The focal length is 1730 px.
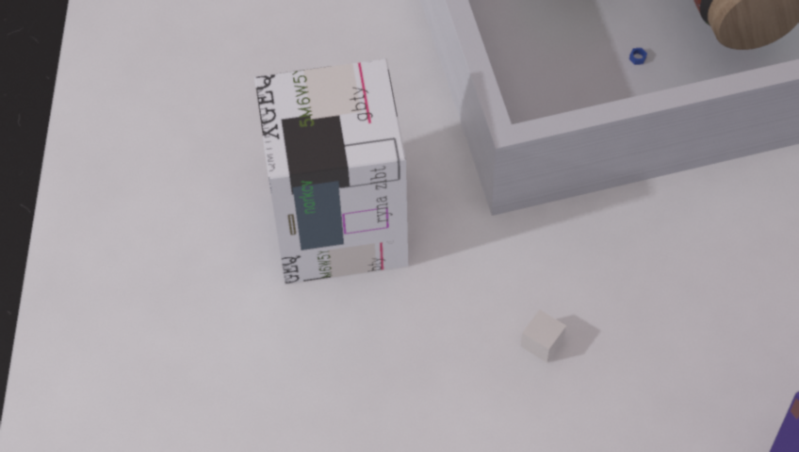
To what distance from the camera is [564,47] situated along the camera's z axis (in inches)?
42.58

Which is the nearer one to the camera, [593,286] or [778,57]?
[593,286]

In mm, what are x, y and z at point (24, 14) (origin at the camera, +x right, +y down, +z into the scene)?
(-419, -236, 1933)

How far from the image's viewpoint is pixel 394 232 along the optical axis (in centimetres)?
97.2

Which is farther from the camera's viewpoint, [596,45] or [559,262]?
[596,45]

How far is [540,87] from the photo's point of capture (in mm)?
1067

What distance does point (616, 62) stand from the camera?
3.528 ft

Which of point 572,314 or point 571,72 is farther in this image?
point 571,72

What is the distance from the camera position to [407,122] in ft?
3.48

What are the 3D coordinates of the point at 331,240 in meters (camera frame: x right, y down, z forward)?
(-0.038, 0.008, 0.969)

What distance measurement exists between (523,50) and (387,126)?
19.3cm

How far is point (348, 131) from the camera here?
0.92 metres

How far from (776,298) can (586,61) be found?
0.633ft

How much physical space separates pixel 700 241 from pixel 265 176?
26.1 cm

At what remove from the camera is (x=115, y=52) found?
3.572 ft

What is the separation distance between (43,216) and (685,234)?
38.0 centimetres

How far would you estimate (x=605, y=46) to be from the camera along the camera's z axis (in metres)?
1.08
